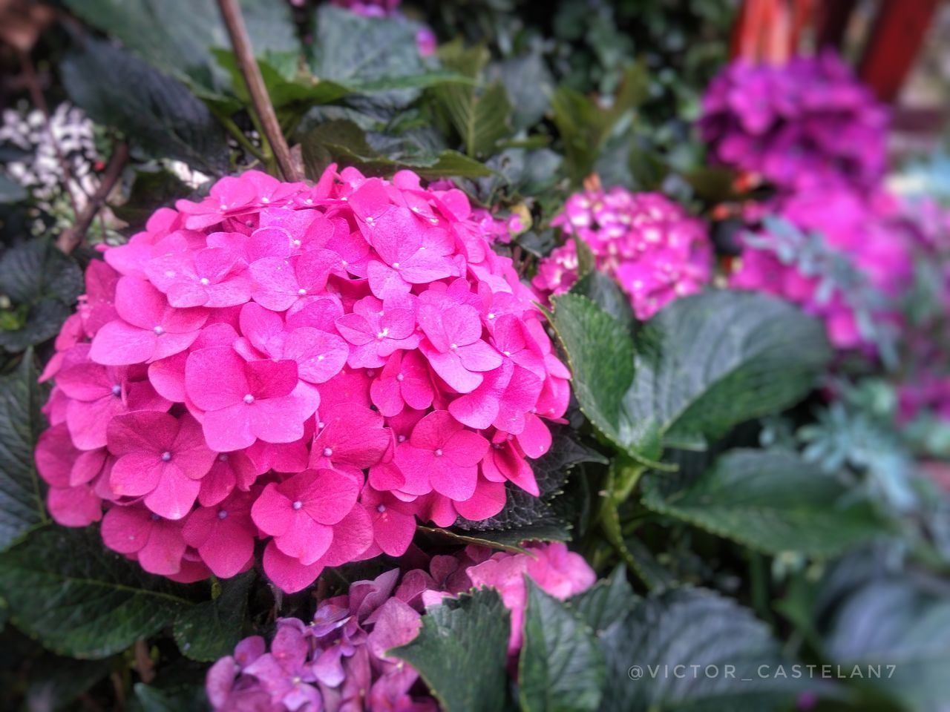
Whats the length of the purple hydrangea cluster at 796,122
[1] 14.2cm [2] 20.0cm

1

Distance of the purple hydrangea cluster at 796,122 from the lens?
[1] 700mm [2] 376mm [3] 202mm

1

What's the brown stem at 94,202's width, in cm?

0.7cm

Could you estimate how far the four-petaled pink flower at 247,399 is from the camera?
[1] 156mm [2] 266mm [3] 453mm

2

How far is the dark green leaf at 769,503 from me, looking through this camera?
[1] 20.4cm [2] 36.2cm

2

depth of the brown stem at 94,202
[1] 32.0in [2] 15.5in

2

